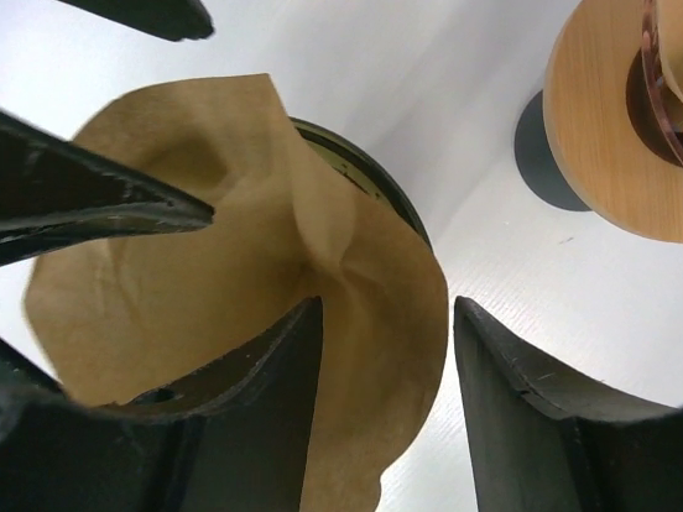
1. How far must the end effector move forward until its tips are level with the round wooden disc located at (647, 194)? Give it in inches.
2.4
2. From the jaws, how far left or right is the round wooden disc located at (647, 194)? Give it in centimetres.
right 10.5
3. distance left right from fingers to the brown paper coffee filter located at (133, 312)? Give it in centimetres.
left 7.8
